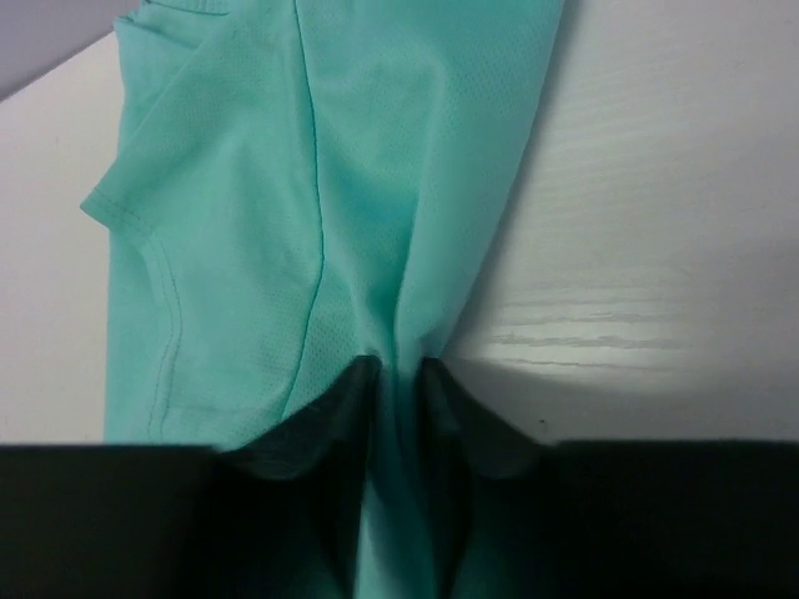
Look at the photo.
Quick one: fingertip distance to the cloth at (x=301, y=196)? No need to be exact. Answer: ~0.07 m
